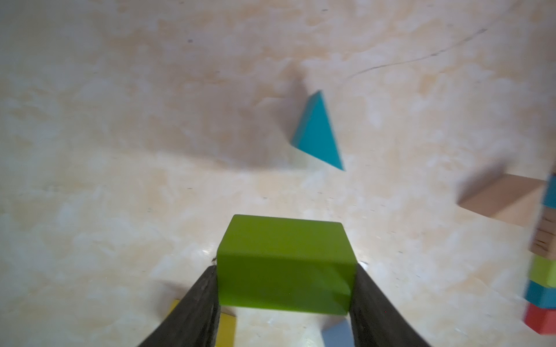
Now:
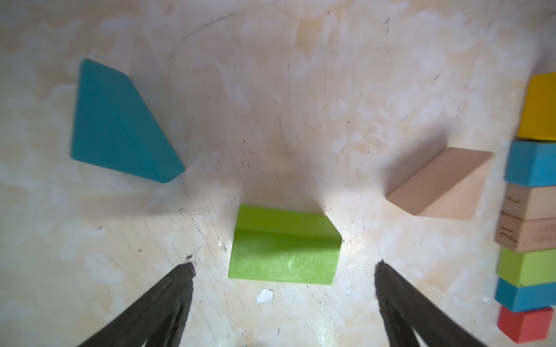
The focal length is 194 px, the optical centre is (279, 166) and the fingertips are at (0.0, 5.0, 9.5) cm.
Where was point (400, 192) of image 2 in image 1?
[472, 201]
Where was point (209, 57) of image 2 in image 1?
[362, 91]
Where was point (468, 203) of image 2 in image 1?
[526, 214]
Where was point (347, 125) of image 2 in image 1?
[440, 148]
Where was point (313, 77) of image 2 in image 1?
[425, 113]
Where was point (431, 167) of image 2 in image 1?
[494, 186]
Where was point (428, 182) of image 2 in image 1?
[495, 196]
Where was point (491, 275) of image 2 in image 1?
[523, 278]
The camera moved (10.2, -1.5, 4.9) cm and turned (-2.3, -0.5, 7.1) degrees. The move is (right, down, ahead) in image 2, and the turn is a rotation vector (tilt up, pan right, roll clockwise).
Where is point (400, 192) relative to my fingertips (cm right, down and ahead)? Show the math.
Same point in image 1: (472, 201)
Lens distortion: small
Corrected for the turn = (472, 201) rotated by (2.3, 0.5, -7.1) degrees = (477, 169)
Disparity in x = 477 − 400 = 77 px
Pixels from centre = 477 − 279 = 198 px
Depth = (focal length × move right − pixels from centre × move ahead) / disparity = (194 × 10.2 − 198 × 4.9) / 77 = (1978.8 − 970.2) / 77 = 1008.6 / 77 = 13.1 cm
Right of the camera = (x − centre x) × depth / focal length = (400 − 279) × 13.1 / 194 = 8.2 cm
Down from the camera = (y − centre y) × depth / focal length = (192 − 166) × 13.1 / 194 = 1.8 cm
Offset = (right, down, depth) − fingertips = (8.2, 1.8, 13.1) − (0.0, 5.0, 9.5) = (8.2, -3.2, 3.6) cm
Is that point where the fingertips would close? no
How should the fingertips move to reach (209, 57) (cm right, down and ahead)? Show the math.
Same point in image 1: (362, 91)
Lens distortion: small
Corrected for the turn = (362, 91) rotated by (2.3, 0.5, -7.1) degrees = (355, 72)
Disparity in x = 355 − 209 = 146 px
Pixels from centre = 355 − 279 = 76 px
Depth = (focal length × move right − pixels from centre × move ahead) / disparity = (194 × 10.2 − 76 × 4.9) / 146 = (1978.8 − 372.4) / 146 = 1606.4 / 146 = 11.0 cm
Right of the camera ≈ -4.0 cm
Down from the camera ≈ -5.8 cm
Offset = (right, down, depth) − fingertips = (-4.0, -5.8, 11.0) − (0.0, 5.0, 9.5) = (-4.0, -10.8, 1.5) cm
Is that point where the fingertips would close? no
